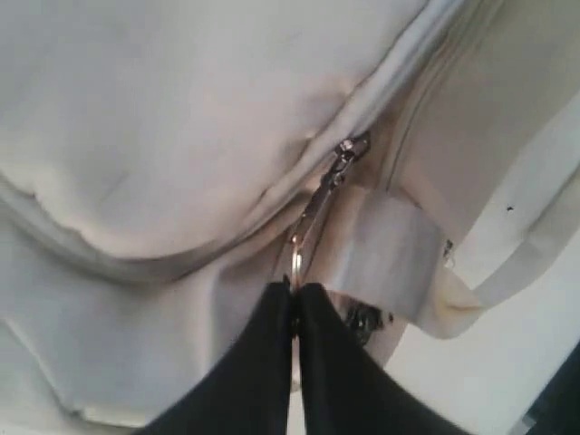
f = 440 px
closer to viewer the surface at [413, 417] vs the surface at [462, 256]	the surface at [413, 417]
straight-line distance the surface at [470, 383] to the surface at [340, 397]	25 centimeters
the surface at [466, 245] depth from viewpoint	27 centimeters
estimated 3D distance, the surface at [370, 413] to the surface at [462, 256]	23 centimeters
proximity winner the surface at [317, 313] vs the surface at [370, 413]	the surface at [370, 413]
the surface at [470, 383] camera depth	28 centimeters
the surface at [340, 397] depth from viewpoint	7 centimeters
